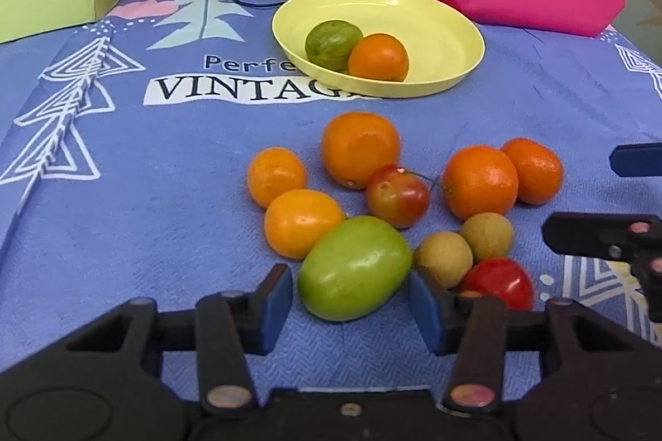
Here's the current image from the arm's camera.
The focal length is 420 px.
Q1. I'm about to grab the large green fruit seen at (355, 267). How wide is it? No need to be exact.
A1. 5 cm.

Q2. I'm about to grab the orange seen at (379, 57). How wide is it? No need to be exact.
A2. 4 cm.

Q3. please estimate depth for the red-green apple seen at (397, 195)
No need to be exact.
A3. 19 cm.

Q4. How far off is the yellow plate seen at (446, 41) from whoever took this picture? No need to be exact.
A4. 38 cm.

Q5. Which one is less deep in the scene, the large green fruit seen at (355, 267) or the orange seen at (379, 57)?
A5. The large green fruit.

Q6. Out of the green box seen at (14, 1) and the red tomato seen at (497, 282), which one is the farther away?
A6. The green box.

